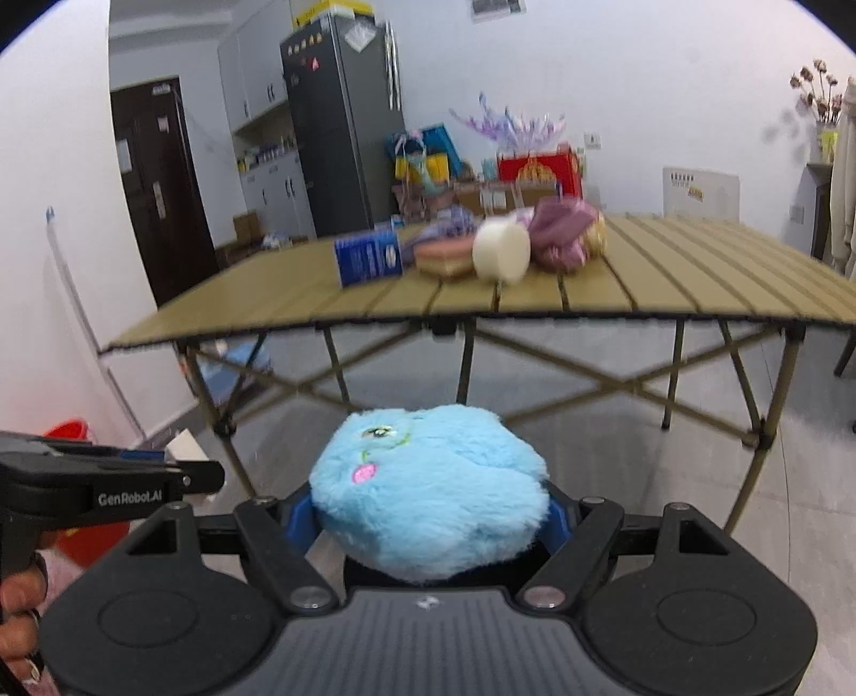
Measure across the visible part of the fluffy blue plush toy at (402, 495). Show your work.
Physical span ≈ 6.8 cm
Edges: (312, 501), (545, 487)
Span in pixels = √((545 − 312)² + (501 − 487)²) = 233 px
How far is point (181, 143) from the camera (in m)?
2.517
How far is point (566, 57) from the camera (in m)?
1.539
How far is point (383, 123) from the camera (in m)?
2.154
